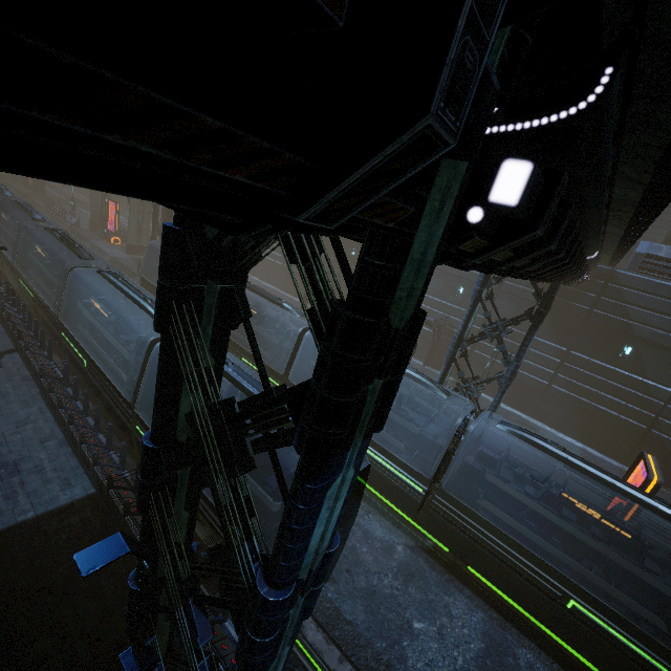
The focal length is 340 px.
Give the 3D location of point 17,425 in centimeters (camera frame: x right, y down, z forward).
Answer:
(-1189, 335, 1253)

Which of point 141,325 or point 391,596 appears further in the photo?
point 141,325

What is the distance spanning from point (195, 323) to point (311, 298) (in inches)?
83.0

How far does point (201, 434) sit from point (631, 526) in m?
14.3

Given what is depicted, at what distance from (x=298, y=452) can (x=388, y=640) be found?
1139 cm

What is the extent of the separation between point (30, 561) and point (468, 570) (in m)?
14.2

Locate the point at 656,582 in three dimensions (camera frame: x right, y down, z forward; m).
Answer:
(8.74, 6.72, 9.12)

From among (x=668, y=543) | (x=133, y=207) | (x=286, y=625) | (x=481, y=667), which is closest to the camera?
(x=286, y=625)

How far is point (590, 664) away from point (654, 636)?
10.6 feet

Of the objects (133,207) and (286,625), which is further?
(133,207)

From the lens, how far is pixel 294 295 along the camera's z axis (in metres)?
40.3

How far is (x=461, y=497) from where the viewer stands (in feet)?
43.7

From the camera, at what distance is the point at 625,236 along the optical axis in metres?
10.5

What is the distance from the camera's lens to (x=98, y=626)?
7914 mm

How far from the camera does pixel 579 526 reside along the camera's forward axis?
1097 cm

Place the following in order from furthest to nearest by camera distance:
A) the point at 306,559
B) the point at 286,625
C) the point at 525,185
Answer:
the point at 286,625 → the point at 306,559 → the point at 525,185

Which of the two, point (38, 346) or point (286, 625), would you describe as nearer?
point (286, 625)

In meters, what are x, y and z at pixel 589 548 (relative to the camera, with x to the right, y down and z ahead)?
(8.58, 7.20, 11.32)

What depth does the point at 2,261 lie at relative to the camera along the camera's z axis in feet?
76.3

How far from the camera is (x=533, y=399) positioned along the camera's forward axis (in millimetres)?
25969

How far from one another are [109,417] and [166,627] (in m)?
11.4

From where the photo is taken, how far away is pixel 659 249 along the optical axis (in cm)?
2128

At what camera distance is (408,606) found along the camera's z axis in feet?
37.3
